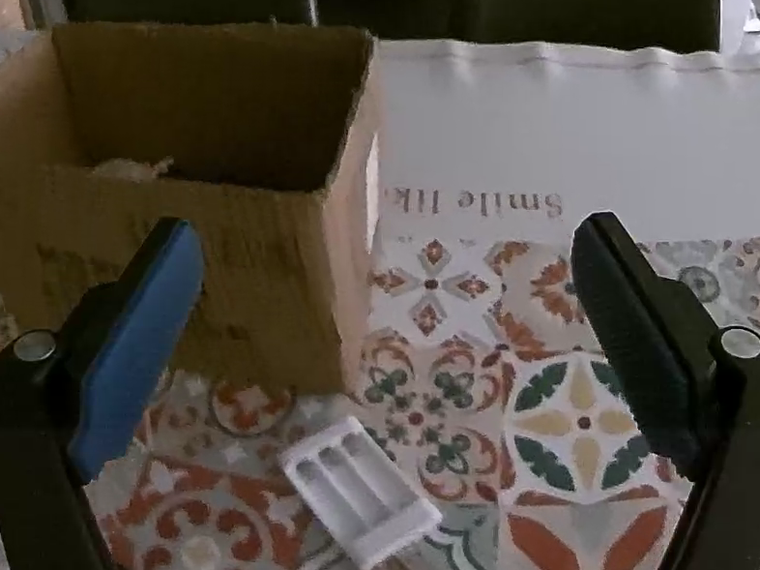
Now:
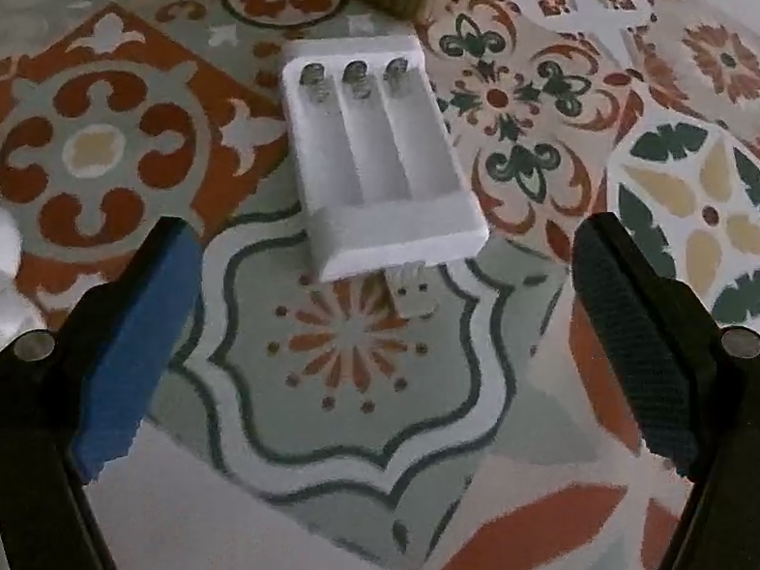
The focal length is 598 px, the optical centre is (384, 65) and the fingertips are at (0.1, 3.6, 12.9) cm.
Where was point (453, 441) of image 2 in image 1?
out of view
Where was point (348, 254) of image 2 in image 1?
[372, 556]
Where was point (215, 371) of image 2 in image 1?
out of view
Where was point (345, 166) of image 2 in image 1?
[346, 512]
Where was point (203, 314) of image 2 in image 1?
out of view
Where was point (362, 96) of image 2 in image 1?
[335, 462]
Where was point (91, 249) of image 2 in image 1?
out of view
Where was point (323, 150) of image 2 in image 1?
[329, 508]
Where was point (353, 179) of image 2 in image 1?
[354, 517]
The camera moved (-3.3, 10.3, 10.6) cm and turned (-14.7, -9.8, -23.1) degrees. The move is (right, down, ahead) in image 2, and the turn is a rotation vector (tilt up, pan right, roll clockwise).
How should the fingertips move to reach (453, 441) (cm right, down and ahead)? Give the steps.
Match in image 1: out of view, so can't triangulate
Estimated depth ≈ 12.5 cm
Right of the camera ≈ 1.7 cm
Down from the camera ≈ 9.2 cm
From the fingertips = (right, down, depth) − fingertips = (1.7, 9.2, 12.5) − (0.1, 3.6, 12.9) = (1.6, 5.6, -0.4) cm
Would the fingertips close on that exact spot? no
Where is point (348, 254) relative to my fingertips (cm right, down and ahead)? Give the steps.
Match in image 1: (372, 556)
Lens distortion: too large to triangulate
Estimated depth ≈ 14.1 cm
Right of the camera ≈ -0.9 cm
Down from the camera ≈ 4.6 cm
From the fingertips = (right, down, depth) − fingertips = (-0.9, 4.6, 14.1) − (0.1, 3.6, 12.9) = (-1.0, 1.0, 1.2) cm
Would the fingertips close on that exact spot? maybe
